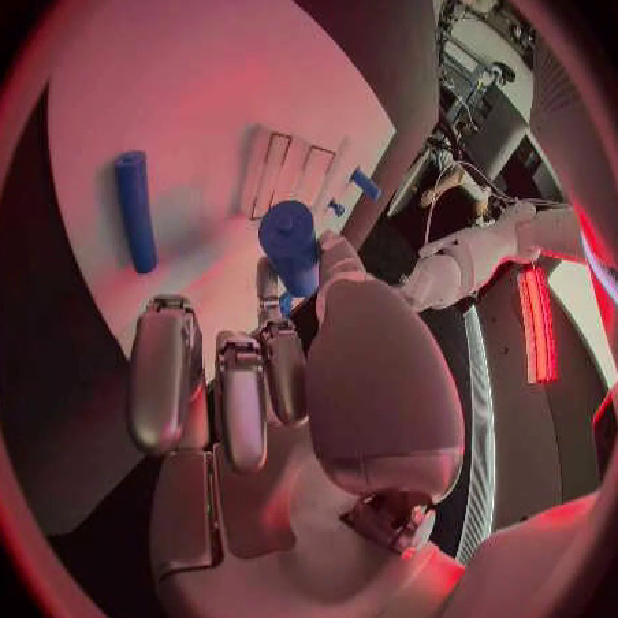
Input: What distance separates point x=312, y=126 from the camera in m?
Output: Seen from the camera, point x=312, y=126 lies at a depth of 0.124 metres.
Input: depth of point x=339, y=185
I need it in m.
Output: Point x=339, y=185 lies at roughly 0.218 metres from the camera.
Input: distance from point x=175, y=196 to point x=250, y=134 in m?
Output: The distance from point x=175, y=196 to point x=250, y=134 is 0.055 metres.
Input: What's the distance from my viewpoint to point x=424, y=285 in m?
Output: Seen from the camera, point x=424, y=285 lies at a depth of 0.307 metres.
Input: Depth order question: does point x=175, y=196 come after point x=350, y=192 going away from the camera? Yes or no?
Output: No
Input: Which is at a greater distance from the camera, point x=250, y=134 or point x=159, y=166?
Output: Between point x=250, y=134 and point x=159, y=166, the one lying at greater depth is point x=250, y=134.
